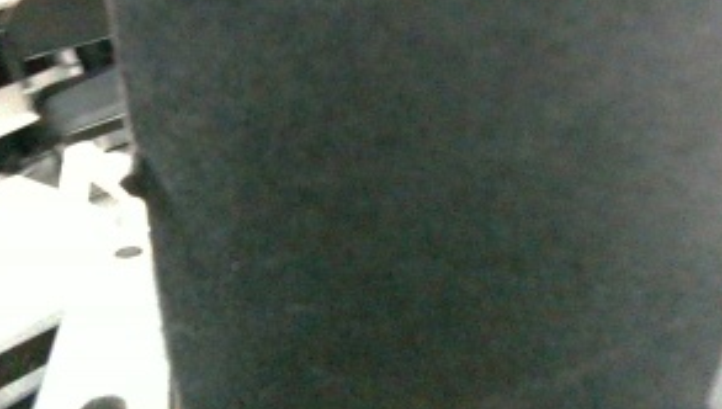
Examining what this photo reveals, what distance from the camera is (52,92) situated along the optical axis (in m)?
1.670

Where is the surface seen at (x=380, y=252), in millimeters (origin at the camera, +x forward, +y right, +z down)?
(47, 2, 4)

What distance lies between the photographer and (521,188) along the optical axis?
4.5 centimetres

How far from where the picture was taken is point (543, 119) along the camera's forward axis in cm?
4.3

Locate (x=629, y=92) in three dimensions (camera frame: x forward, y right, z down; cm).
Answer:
(4.3, 2.1, -0.9)

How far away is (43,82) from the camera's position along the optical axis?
176.0 cm

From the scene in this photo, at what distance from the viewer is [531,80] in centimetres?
4.1

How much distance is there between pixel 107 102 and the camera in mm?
1583

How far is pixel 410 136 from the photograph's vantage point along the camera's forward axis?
1.67 inches

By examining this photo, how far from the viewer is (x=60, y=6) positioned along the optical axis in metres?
1.302

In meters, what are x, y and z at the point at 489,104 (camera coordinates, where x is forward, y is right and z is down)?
(0.042, 0.010, -0.008)

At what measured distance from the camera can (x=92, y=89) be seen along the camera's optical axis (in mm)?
1669
